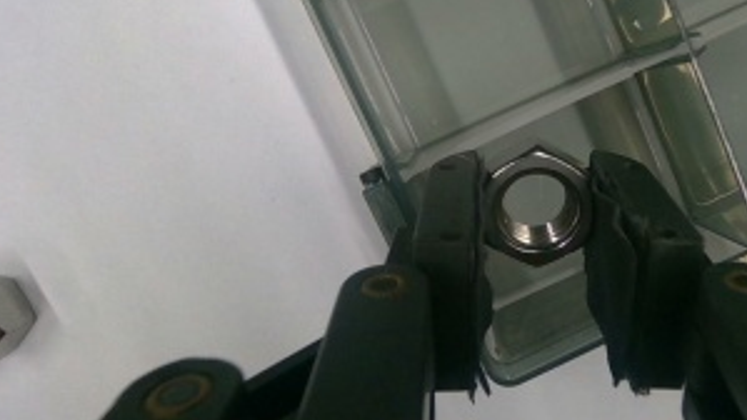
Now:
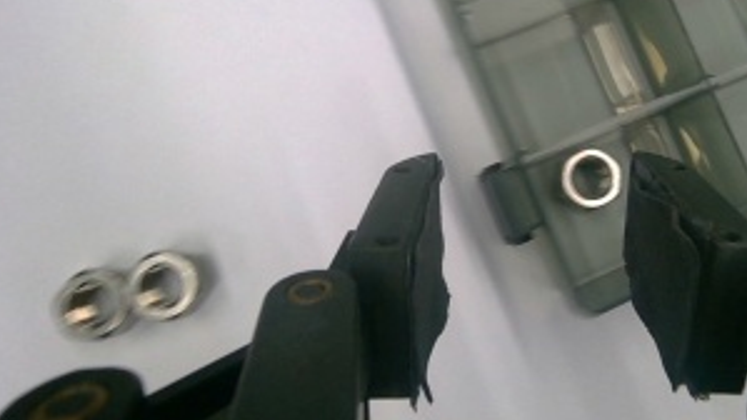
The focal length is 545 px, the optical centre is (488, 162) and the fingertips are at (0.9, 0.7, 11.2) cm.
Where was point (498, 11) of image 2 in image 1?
out of view
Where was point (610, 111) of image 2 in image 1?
[561, 73]
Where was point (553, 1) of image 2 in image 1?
out of view
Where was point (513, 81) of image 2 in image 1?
[418, 29]
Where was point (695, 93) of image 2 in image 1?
[672, 59]
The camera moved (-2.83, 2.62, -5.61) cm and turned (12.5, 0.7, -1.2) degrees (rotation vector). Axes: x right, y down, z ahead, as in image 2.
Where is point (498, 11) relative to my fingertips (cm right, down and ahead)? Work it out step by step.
Same point in image 1: out of view, so can't triangulate
Depth by eye ≈ 17.5 cm
Right of the camera = (x − centre x) × depth / focal length = (498 − 488) × 17.5 / 545 = 0.3 cm
Down from the camera = (y − centre y) × depth / focal length = (11 − 162) × 17.5 / 545 = -4.8 cm
From the fingertips = (right, down, depth) − fingertips = (0.3, -4.8, 17.5) − (0.9, 0.7, 11.2) = (-0.6, -5.5, 6.3) cm
Is that point where the fingertips would close? no
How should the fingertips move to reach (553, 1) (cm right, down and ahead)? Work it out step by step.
Same point in image 1: out of view, so can't triangulate
Depth by eye ≈ 18.7 cm
Right of the camera = (x − centre x) × depth / focal length = (553 − 488) × 18.7 / 545 = 2.2 cm
Down from the camera = (y − centre y) × depth / focal length = (1 − 162) × 18.7 / 545 = -5.5 cm
From the fingertips = (right, down, depth) − fingertips = (2.2, -5.5, 18.7) − (0.9, 0.7, 11.2) = (1.3, -6.2, 7.5) cm
Is that point where the fingertips would close? no
